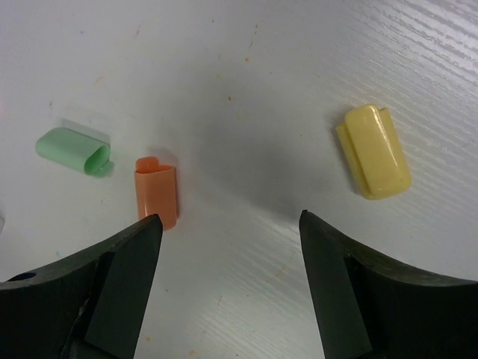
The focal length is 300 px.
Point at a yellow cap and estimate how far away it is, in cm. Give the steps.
Position in the image: (377, 153)
Edge pixels: (357, 107), (389, 197)
Apparent size = sqrt((389 - 357)^2 + (197 - 107)^2) = 96 px
Physical size ≈ 4.5 cm
Depth = focal length * physical size / apparent size = 300 * 4.5 / 96 = 14.1 cm
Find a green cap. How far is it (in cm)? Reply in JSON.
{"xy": [75, 150], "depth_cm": 17.8}
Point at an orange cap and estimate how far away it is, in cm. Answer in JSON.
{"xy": [156, 191], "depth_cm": 17.0}
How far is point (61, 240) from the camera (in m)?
0.23
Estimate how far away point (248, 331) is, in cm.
20.2
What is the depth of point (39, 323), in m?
0.06
